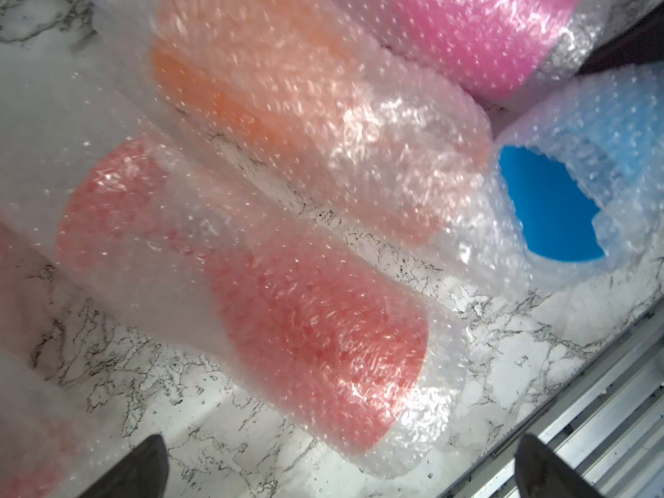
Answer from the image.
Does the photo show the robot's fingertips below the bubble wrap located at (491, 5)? Yes.
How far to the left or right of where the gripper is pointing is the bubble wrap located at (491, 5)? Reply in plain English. The lateral move that lines the hand up with the bubble wrap located at (491, 5) is 0.087 metres right.
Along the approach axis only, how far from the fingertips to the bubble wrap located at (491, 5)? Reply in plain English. For the fingertips to be even with the bubble wrap located at (491, 5), the arm must advance 0.167 metres.
